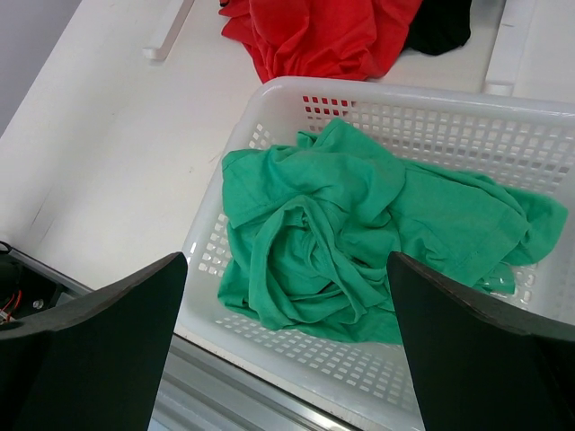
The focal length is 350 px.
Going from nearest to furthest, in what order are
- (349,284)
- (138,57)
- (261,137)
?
(349,284), (261,137), (138,57)

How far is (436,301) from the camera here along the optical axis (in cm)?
10.2

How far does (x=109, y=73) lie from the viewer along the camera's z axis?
62.9cm

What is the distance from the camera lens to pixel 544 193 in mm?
330

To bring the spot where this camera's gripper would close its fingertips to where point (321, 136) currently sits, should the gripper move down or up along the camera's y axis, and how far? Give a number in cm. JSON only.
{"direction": "up", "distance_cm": 10.1}

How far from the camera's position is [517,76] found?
1.272 feet

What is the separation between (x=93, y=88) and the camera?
2.065 feet

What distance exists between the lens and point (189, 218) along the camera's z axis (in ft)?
1.54

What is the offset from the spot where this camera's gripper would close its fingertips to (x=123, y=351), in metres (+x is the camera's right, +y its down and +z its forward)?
(-0.044, 0.019, -0.054)

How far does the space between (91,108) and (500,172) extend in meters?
0.64

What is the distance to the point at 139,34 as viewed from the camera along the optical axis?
0.64m

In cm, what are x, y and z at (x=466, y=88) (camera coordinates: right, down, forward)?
(20.8, -15.4, 40.6)

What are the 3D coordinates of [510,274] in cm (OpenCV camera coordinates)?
(19.9, 4.9, 31.1)

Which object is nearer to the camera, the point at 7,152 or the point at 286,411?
the point at 286,411

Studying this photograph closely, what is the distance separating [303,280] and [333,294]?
34 mm

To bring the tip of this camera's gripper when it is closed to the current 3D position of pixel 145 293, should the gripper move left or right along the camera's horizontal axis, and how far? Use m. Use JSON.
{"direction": "left", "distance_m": 0.044}

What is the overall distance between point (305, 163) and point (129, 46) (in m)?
0.52

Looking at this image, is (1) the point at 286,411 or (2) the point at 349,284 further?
(1) the point at 286,411

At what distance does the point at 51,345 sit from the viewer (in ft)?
0.22

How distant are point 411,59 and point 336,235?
284 mm

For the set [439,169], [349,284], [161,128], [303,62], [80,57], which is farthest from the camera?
[80,57]

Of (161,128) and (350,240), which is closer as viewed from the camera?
(350,240)

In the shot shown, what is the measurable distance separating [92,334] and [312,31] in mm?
434

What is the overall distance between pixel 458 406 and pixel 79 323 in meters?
0.09

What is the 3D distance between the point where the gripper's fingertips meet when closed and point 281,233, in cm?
16.2

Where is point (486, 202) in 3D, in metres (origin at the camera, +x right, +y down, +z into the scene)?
(0.180, -0.016, 0.317)

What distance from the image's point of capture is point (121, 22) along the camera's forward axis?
2.187ft
